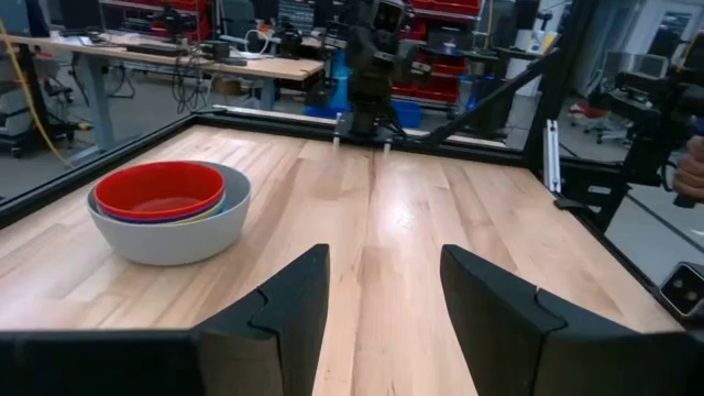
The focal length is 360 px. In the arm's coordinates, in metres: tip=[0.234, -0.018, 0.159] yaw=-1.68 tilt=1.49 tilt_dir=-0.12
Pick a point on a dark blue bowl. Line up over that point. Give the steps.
Dark blue bowl: pixel (154, 221)
Spot straight below the gripper: below the picture
Offset right in the picture ≈ -0.177 m
Offset up in the picture ≈ 0.190 m
Picture right, in the arm's axes = (cos(yaw), sin(yaw)) = (cos(-1.68), sin(-1.68)) = (-0.109, -0.994)
Picture up, in the arm's axes = (-sin(yaw), cos(yaw)) = (0.994, -0.109)
Move = offset right · picture right + offset up · picture up = -0.177 · (-0.109, -0.994) + 0.190 · (0.994, -0.109) = (0.208, 0.155) m
Goal = tip + move = (0.234, -0.018) + (0.208, 0.155) = (0.442, 0.137) m
Distance to move = √(0.208² + 0.155²) = 0.259 m
Lined up before moving (within 0.02 m)? 0.259 ≥ 0.02, so no
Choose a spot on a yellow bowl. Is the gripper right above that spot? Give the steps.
Yellow bowl: pixel (202, 216)
Spot straight below the gripper: below the picture
Offset right in the picture ≈ -0.143 m
Offset up in the picture ≈ 0.216 m
Picture right, in the arm's axes = (cos(yaw), sin(yaw)) = (cos(-1.68), sin(-1.68)) = (-0.109, -0.994)
Picture up, in the arm's axes = (-sin(yaw), cos(yaw)) = (0.994, -0.109)
Move = offset right · picture right + offset up · picture up = -0.143 · (-0.109, -0.994) + 0.216 · (0.994, -0.109) = (0.230, 0.119) m
Goal = tip + move = (0.234, -0.018) + (0.230, 0.119) = (0.464, 0.101) m
Distance to move = √(0.230² + 0.119²) = 0.259 m
Lined up (within 0.02 m)? 0.259 ≥ 0.02, so no
